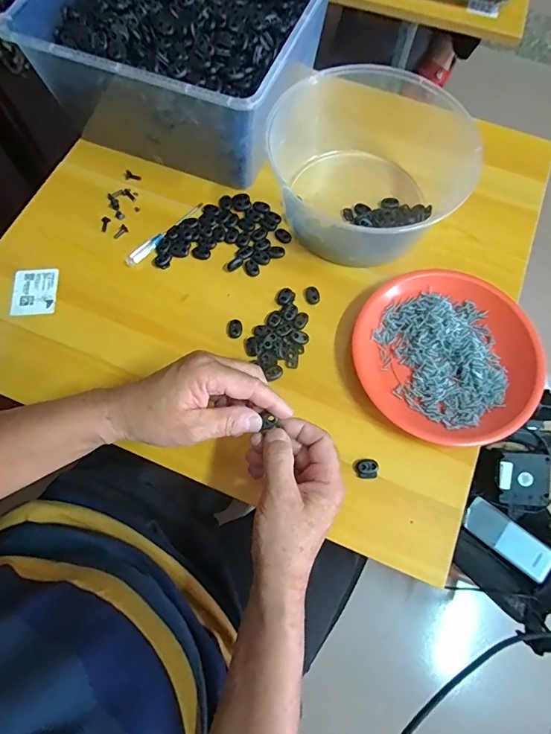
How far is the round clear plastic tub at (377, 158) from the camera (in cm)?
51.5
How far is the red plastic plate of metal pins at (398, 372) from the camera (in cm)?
46.4
